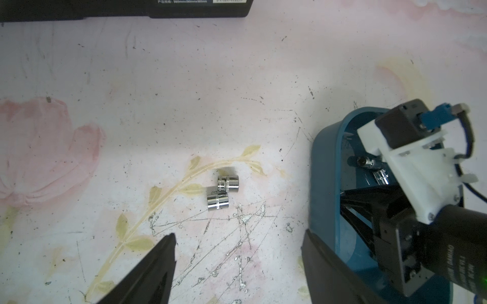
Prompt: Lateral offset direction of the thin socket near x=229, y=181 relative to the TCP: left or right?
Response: left

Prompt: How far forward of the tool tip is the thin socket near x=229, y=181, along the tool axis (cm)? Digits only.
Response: 10.3

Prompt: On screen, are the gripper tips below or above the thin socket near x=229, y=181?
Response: below

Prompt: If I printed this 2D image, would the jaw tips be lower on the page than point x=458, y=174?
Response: yes

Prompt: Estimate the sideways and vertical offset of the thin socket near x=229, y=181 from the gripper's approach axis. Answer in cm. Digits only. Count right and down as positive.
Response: (-1.3, 3.7)

